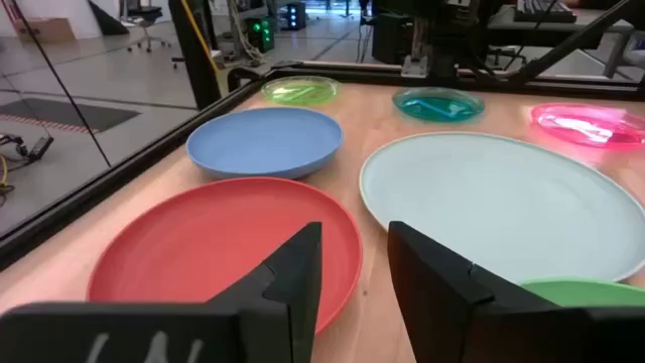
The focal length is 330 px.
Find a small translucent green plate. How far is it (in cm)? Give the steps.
Pixel: (300, 90)
Opposite edges: (262, 90), (338, 90)
Apparent size = 338 − 262 = 76 px
Physical size ≈ 15.0 cm
Distance = focal length × physical size ÷ apparent size = 330 × 15.0 ÷ 76 = 65.1 cm
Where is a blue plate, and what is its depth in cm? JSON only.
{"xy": [278, 141], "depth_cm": 45.6}
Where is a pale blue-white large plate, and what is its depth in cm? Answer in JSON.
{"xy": [520, 208], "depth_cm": 32.2}
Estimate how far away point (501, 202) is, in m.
0.33
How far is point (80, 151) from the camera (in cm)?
244.9
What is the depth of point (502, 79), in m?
0.64
